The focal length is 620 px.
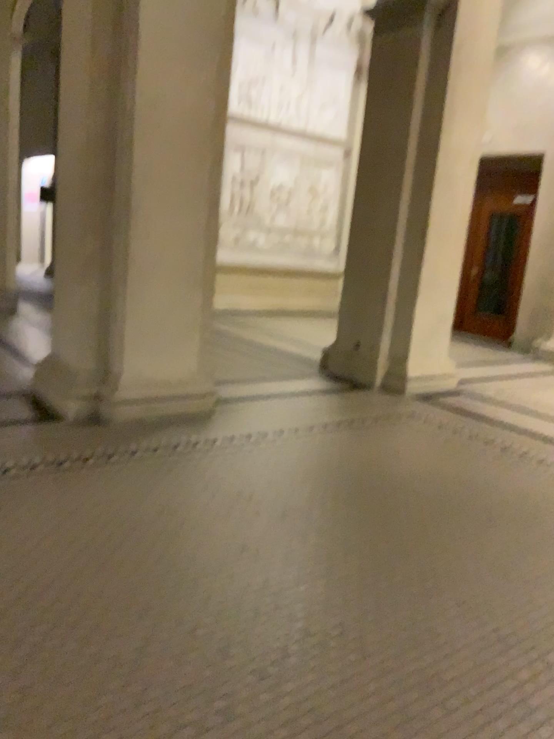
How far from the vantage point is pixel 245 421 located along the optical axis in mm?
4078

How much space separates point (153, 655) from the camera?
1.73 m

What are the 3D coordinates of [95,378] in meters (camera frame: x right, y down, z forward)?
(-1.10, 0.10, 3.77)

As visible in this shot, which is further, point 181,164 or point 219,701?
point 181,164

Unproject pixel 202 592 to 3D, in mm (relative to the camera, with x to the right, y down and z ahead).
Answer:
(-246, 765, 2059)

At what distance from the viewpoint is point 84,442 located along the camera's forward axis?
3.40 m

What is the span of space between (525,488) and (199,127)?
2821 millimetres

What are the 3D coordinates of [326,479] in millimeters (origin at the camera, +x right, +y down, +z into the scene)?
(259, 607, 3197)

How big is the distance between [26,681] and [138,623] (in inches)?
14.0

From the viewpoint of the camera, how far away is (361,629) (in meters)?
1.94

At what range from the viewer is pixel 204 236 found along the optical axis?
12.9ft

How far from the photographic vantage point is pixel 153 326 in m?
3.81

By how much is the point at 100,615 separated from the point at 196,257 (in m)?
2.48

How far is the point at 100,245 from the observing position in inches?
146

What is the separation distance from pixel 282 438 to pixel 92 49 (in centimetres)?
252

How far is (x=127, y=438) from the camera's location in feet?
11.5

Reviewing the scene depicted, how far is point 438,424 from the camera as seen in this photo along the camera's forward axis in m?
4.46

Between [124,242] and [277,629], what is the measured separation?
7.99 ft

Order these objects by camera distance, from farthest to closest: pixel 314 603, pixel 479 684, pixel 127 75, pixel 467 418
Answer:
pixel 467 418 > pixel 127 75 > pixel 314 603 > pixel 479 684

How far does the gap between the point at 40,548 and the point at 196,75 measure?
280 cm

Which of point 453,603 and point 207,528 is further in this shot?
point 207,528

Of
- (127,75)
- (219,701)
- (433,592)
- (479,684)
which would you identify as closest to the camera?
(219,701)

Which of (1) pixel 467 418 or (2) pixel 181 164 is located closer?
(2) pixel 181 164
